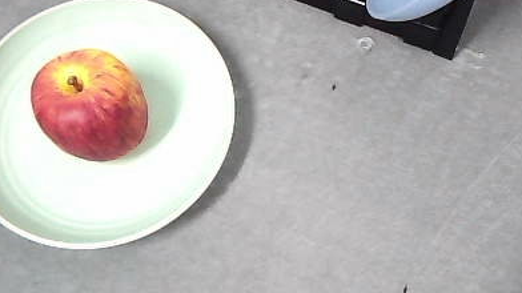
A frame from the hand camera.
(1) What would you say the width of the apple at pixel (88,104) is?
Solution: 70 mm
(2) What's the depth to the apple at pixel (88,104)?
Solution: 383 mm
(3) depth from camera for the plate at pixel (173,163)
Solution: 438 mm
